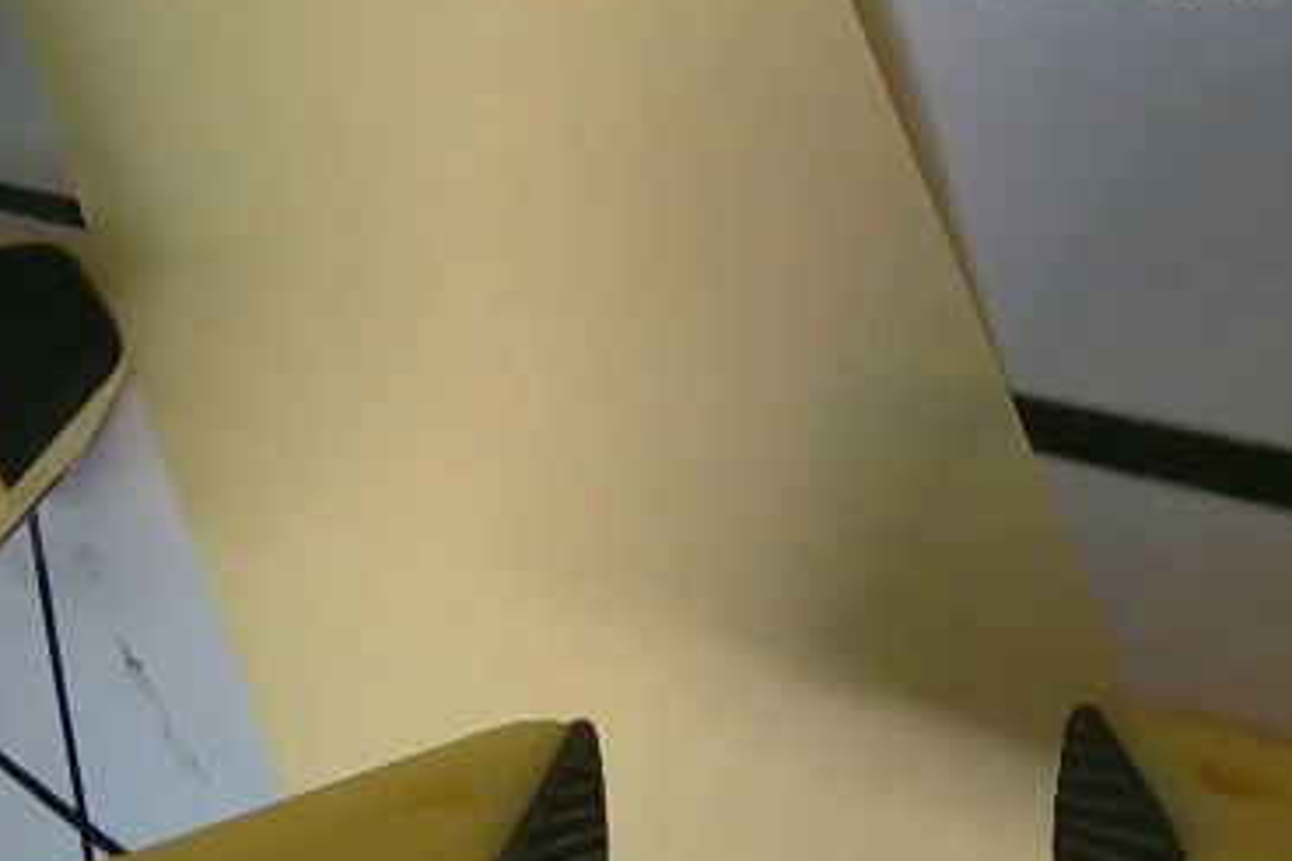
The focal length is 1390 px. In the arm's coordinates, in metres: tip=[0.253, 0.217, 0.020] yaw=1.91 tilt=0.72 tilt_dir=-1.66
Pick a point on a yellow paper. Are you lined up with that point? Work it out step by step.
Yellow paper: at (533, 281)
Going straight down, the gripper lands at: (933, 720)
Gap right in the image ~ -0.040 m
Gap up in the image ~ 0.029 m
Image right, in the arm's axes = (cos(yaw), sin(yaw)) = (cos(1.91), sin(1.91)) = (-0.333, 0.943)
Image up, in the arm's axes = (-sin(yaw), cos(yaw)) = (-0.943, -0.333)
Move = gap right * image right + gap up * image up = -0.040 * (-0.333, 0.943) + 0.029 * (-0.943, -0.333) = (-0.014, -0.047) m
Goal = tip + move = (0.253, 0.217) + (-0.014, -0.047) = (0.239, 0.170) m
Distance to move = sqrt((-0.014)**2 + (-0.047)**2) = 0.049 m
Lined up (within 0.02 m)? 0.049 >= 0.02, so no
